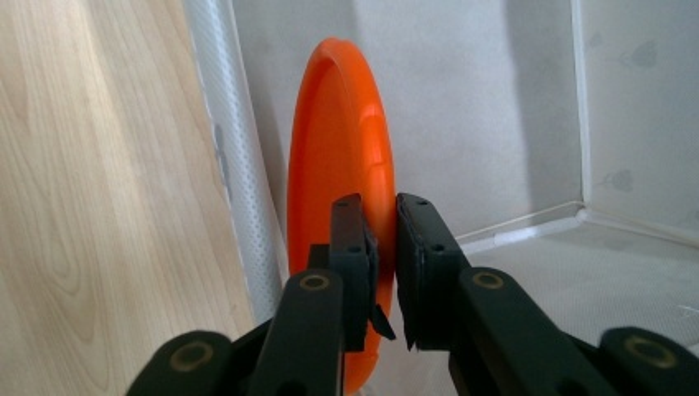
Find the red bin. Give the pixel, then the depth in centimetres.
The camera can't see the red bin from here.
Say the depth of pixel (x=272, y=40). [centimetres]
25.1 centimeters.
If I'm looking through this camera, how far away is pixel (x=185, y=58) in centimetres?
24.2 centimeters.
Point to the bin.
(x=480, y=99)
